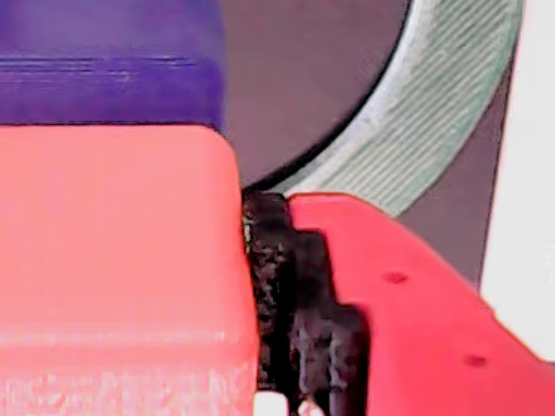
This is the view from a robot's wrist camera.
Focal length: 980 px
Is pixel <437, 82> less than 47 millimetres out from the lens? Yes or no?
no
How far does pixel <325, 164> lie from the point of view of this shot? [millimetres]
109 millimetres
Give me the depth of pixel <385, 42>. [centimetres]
10.5 centimetres
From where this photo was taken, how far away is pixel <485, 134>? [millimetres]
110 millimetres
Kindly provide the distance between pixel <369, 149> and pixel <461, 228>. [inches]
0.6 inches
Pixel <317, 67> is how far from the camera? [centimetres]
10.5 centimetres
